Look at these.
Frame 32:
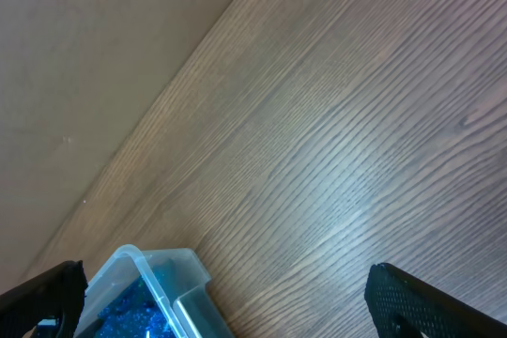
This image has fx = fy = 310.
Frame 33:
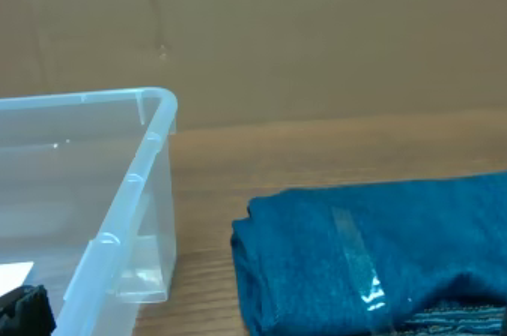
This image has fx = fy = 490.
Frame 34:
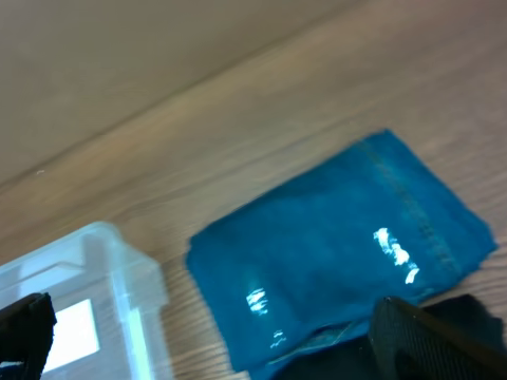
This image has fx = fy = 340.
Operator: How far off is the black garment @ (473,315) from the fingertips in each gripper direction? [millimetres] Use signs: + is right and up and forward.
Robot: 262, -187, 187
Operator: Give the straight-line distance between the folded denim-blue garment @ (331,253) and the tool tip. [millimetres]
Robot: 286
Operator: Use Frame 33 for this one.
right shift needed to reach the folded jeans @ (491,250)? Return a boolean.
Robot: True
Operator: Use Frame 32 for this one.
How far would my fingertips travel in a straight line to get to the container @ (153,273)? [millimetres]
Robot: 308
